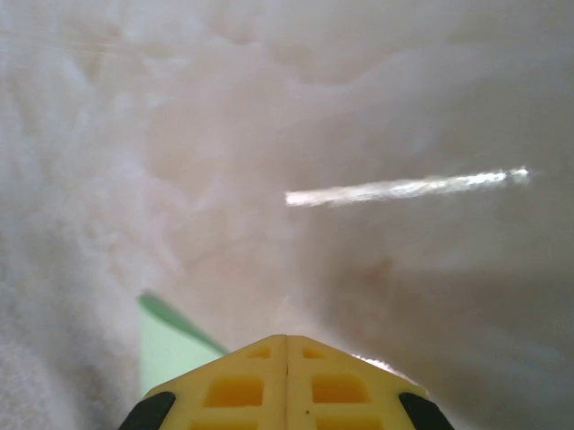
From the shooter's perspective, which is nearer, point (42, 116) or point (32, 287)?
point (42, 116)

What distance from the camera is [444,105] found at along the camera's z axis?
73mm

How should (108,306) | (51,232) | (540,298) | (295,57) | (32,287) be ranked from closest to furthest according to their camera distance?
(540,298)
(295,57)
(108,306)
(51,232)
(32,287)

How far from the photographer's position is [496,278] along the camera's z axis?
0.239 ft

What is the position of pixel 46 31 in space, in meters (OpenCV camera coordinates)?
(-0.113, -0.086, 0.167)

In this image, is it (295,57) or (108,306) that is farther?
(108,306)

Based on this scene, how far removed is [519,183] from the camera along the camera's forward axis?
68mm

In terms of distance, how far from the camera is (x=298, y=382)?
0.219 ft

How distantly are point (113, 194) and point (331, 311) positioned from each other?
0.372ft

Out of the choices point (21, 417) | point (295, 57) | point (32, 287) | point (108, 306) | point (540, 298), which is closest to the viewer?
point (540, 298)

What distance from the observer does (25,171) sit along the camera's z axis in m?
0.215

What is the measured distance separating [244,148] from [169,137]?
3.6 cm

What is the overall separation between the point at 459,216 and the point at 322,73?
4.7 cm

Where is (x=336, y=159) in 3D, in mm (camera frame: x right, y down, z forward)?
(12, -14, 90)

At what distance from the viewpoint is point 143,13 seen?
0.407 ft

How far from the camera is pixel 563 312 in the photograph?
0.220 feet

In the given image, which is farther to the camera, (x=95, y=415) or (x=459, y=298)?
(x=95, y=415)

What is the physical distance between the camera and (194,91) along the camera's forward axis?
0.116 metres

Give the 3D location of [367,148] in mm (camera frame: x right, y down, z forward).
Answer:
(19, -16, 84)

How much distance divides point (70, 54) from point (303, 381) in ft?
0.559

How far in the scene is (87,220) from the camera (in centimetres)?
17.7

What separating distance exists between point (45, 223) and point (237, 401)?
0.643ft

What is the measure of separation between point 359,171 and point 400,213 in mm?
14
